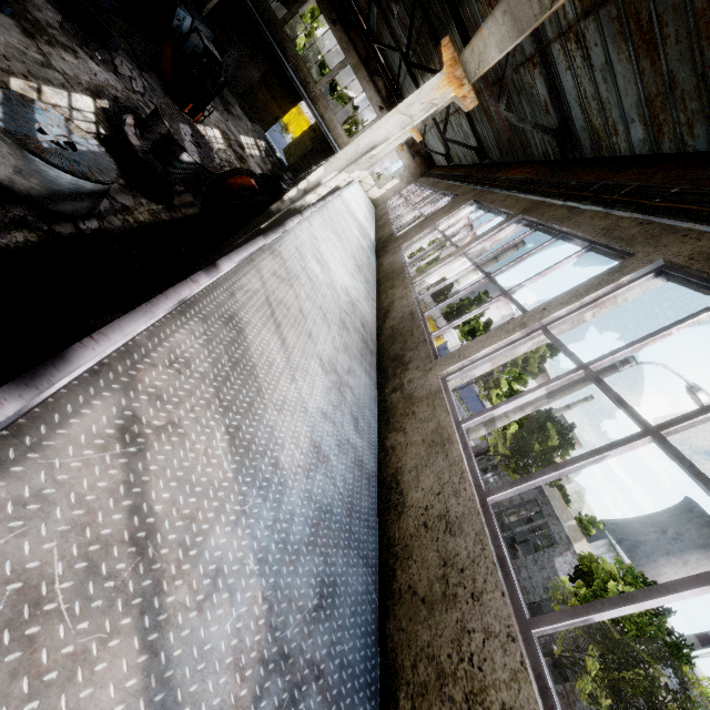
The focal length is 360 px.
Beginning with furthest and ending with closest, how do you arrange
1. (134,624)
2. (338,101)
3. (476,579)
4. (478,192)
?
(338,101) > (478,192) > (476,579) > (134,624)

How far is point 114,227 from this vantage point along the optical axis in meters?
8.12

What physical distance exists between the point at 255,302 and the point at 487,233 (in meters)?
6.14

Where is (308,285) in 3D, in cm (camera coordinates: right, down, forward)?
(-63, -95, 484)

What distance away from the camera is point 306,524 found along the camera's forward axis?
2359mm

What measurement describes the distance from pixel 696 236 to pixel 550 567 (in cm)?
2413

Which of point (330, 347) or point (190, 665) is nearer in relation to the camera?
point (190, 665)

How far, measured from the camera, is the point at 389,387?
4.95m

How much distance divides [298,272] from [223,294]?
200 centimetres

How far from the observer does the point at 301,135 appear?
2850 centimetres

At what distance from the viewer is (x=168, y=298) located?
1.27 metres

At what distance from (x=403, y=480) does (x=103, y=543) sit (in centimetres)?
257

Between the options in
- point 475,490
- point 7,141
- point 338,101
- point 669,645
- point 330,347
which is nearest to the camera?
point 475,490

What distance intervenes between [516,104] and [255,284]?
10090mm

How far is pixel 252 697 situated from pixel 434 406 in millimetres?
2992

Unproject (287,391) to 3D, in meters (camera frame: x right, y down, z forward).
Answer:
(-0.57, 0.30, 3.00)

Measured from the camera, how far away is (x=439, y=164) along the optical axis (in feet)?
82.1

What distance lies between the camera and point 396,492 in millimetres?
3359

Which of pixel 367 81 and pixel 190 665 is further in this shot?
pixel 367 81

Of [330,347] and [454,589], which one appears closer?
[454,589]

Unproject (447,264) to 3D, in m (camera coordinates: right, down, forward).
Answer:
(2.05, -2.00, 7.85)

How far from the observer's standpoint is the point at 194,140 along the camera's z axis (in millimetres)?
10000

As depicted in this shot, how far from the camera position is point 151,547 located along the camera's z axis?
1459 millimetres
